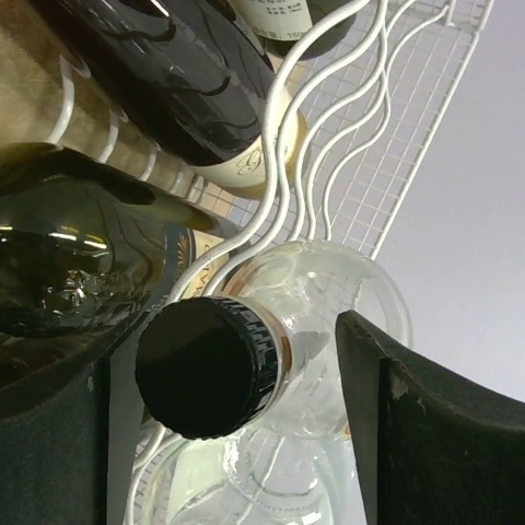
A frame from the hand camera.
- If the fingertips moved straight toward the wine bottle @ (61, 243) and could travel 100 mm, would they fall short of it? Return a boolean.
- False
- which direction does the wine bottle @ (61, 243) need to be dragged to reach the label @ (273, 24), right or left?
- Right.
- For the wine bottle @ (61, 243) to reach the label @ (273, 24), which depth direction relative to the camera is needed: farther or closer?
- Farther.
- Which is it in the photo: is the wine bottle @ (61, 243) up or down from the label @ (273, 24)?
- Down.
